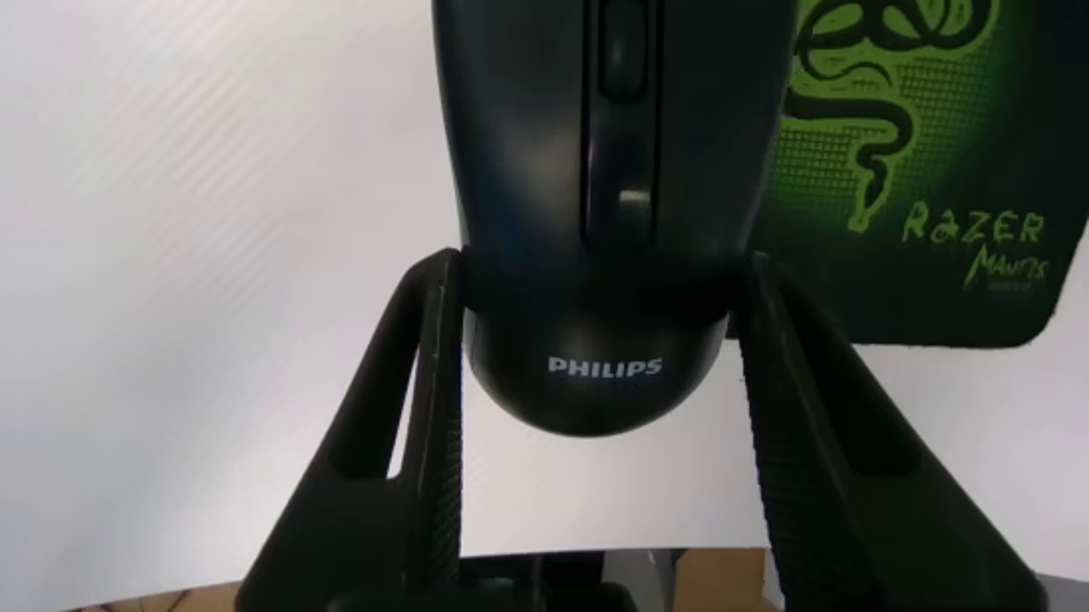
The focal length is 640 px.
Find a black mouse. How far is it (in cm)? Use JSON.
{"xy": [613, 44], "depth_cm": 9.5}
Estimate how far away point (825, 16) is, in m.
0.25
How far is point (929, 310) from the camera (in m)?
0.30
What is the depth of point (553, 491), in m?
0.31
